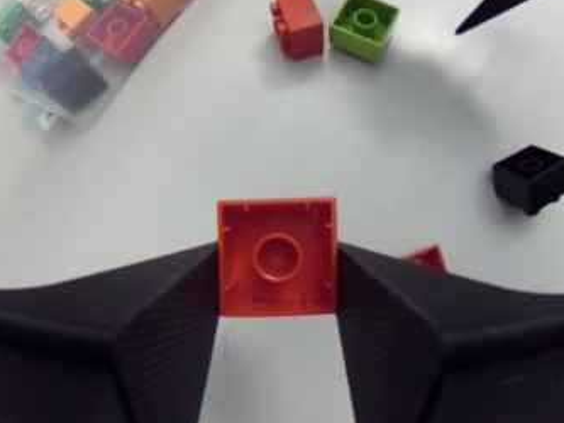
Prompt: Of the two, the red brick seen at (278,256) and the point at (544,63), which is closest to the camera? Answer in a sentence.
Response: Out of the red brick seen at (278,256) and the point at (544,63), closest to the camera is the red brick seen at (278,256).

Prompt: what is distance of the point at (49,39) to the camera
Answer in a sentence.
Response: Judging by eye, the point at (49,39) is 14.9 centimetres from the camera.

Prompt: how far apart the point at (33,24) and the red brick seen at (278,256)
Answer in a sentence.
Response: From the point at (33,24) to the red brick seen at (278,256) it is 15.1 centimetres.

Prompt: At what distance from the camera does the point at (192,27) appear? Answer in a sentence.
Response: The range from the camera to the point at (192,27) is 22.5 centimetres.

